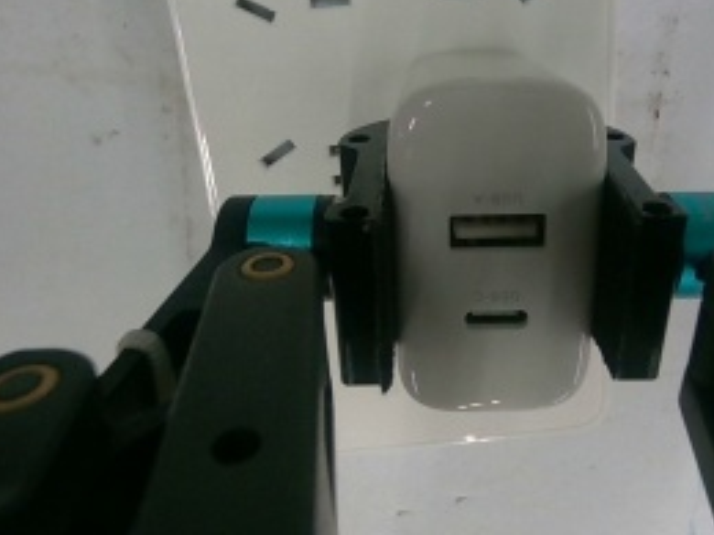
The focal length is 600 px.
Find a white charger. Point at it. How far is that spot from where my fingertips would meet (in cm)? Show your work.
Where the fingertips would meet: at (480, 240), depth ~ 11.2 cm
White charger: at (495, 157), depth ~ 7.7 cm
Forward = object depth - fingertip depth = 7.7 - 11.2 = -3.5 cm
Right of the fingertips ~ -0.1 cm
Down from the fingertips ~ -1.3 cm
Total distance = sqrt(forward**2 + right**2 + down**2) = sqrt((-3.5)**2 + (-0.1)**2 + (-1.3)**2) = 3.7 cm
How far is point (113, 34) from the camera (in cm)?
14.1
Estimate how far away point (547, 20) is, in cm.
11.7
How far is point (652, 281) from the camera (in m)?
0.07
